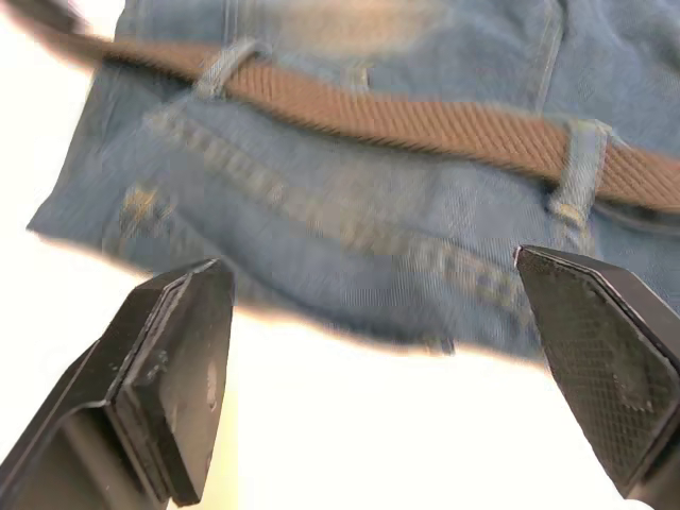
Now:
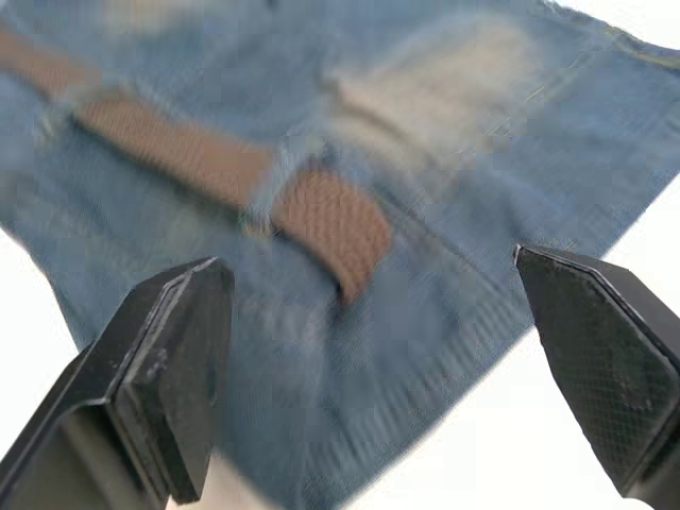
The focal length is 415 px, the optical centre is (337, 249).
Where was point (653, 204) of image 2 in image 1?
out of view
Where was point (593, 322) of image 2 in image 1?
on the gripper
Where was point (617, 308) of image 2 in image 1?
on the gripper
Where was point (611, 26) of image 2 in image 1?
out of view
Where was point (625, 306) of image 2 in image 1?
on the gripper
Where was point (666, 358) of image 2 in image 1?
on the gripper
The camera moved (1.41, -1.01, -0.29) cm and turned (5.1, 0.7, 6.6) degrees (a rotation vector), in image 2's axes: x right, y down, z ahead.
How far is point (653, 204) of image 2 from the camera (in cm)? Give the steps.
In image 1: out of view, so can't triangulate
Depth by eye ≈ 23.0 cm
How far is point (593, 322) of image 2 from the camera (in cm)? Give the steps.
In image 1: it moves with the camera, so can't triangulate
Depth by eye ≈ 7.3 cm
